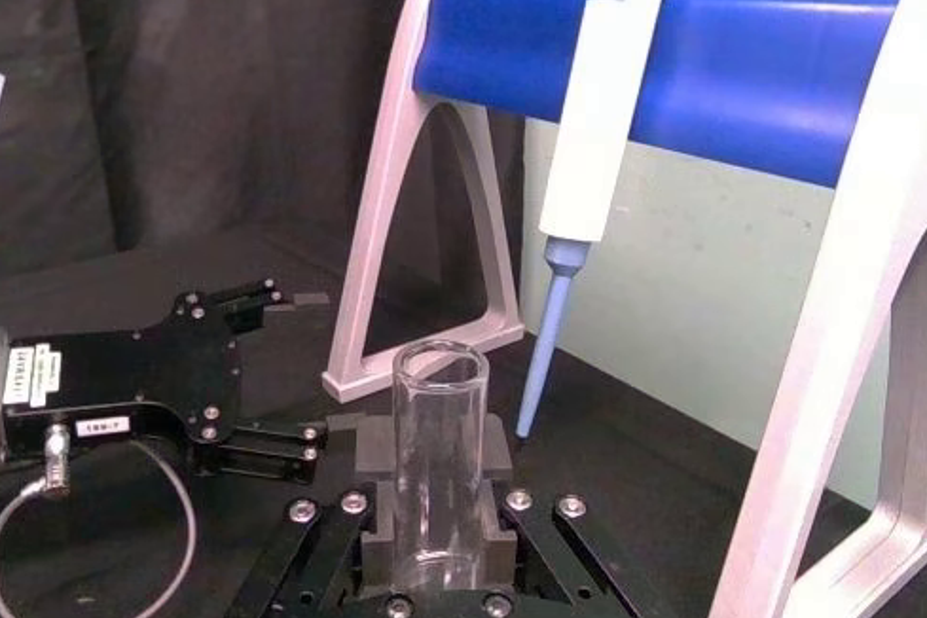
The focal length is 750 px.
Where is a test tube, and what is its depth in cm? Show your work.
Location: (459, 389)
Edges: (397, 465), (480, 465)
Size in pixels = 480 - 397 = 83 px
Real size: about 1.5 cm
Distance from the camera = focal length * real size / size in pixels = 750 * 1.5 / 83 = 13.6 cm
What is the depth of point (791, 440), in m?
0.26
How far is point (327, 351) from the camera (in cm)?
56.7
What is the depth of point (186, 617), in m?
0.34
